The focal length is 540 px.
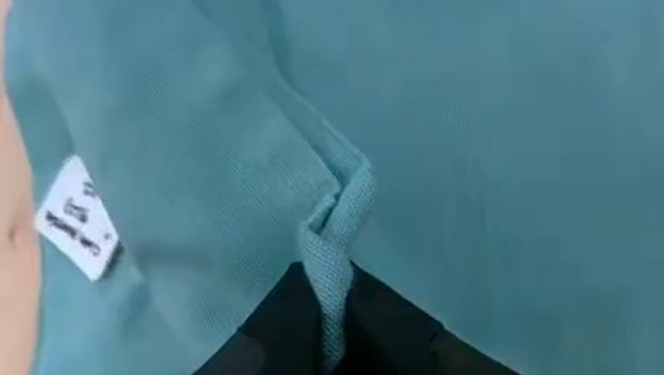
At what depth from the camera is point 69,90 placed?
0.470 feet

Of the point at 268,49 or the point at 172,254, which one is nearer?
the point at 172,254

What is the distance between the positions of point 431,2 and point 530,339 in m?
0.11

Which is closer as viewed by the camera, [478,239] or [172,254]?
[172,254]

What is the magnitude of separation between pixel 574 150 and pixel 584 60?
29mm

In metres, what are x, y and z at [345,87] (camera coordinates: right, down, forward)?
(0.004, -0.034, 0.187)

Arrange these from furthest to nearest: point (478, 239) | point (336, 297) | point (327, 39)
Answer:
point (327, 39) > point (478, 239) > point (336, 297)

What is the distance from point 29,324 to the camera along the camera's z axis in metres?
0.21

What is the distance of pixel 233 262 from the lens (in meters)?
0.11

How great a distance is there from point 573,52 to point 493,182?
0.154 feet

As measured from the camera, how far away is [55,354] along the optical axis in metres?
0.19

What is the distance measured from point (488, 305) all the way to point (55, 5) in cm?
15.5

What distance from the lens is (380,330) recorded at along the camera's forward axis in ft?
0.24

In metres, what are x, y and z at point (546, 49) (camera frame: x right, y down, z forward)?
(0.066, -0.043, 0.175)

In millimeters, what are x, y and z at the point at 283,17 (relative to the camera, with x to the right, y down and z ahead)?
(-18, -62, 198)

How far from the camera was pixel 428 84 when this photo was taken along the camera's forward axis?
0.18 meters

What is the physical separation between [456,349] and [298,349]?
0.78 inches

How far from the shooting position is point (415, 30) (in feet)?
0.61

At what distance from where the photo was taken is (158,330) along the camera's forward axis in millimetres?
185

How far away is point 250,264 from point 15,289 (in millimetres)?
162

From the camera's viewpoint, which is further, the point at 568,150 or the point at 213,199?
the point at 568,150

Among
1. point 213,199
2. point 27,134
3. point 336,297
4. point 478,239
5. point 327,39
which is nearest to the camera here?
point 336,297

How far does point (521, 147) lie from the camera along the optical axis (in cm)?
16.9
